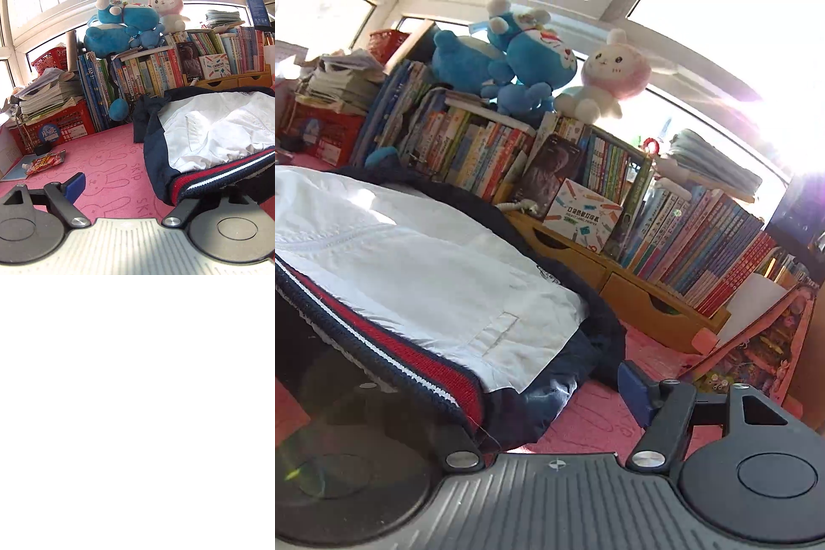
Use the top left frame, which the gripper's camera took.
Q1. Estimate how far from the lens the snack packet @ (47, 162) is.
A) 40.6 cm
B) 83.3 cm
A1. A) 40.6 cm

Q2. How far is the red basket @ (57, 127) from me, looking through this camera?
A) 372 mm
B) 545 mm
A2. B) 545 mm

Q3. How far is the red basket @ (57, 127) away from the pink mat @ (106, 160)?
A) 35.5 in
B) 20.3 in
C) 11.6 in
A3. C) 11.6 in

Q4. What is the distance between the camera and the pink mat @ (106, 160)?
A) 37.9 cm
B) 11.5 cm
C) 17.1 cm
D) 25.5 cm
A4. A) 37.9 cm

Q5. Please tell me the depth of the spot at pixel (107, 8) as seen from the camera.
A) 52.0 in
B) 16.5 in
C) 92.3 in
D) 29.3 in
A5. B) 16.5 in

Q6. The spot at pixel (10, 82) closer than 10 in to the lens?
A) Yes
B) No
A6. B) No

